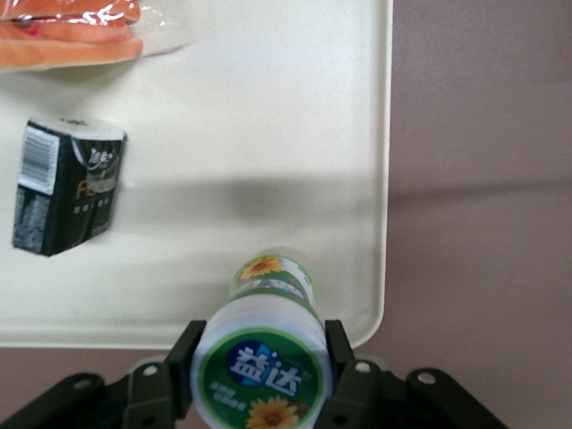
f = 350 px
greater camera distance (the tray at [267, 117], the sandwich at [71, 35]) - the tray
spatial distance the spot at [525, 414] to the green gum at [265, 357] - 25 centimeters
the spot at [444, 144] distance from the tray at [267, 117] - 11 centimeters
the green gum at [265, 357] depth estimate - 12 centimeters
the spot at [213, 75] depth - 21 centimeters
